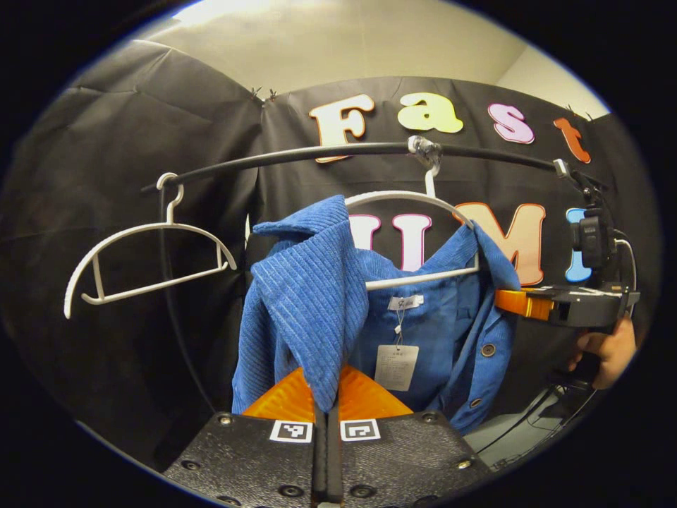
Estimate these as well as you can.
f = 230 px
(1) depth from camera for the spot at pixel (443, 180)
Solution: About 62.3 cm.
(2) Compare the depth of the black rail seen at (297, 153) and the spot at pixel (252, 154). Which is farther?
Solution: The spot at pixel (252, 154) lies farther out.
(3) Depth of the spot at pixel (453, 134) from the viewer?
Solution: Around 59.6 cm.
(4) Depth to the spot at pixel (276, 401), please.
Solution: Roughly 8.2 cm.
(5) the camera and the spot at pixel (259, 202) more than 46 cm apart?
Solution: yes
